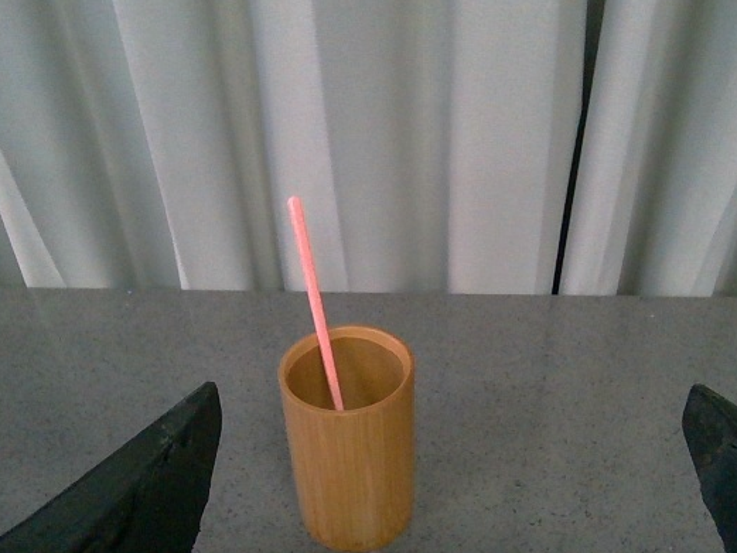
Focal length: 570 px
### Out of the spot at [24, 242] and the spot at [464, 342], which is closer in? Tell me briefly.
The closer one is the spot at [464, 342].

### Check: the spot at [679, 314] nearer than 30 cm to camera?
No

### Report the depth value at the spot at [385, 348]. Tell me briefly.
Close to 36.0 cm.

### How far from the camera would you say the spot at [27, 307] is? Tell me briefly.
It's about 65.2 cm away.

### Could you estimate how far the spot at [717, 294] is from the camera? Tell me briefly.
It's roughly 64.8 cm from the lens.

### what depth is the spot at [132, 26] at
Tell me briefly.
I'd estimate 50.9 cm.

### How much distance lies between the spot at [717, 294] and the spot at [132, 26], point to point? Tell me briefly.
Close to 68.8 cm.

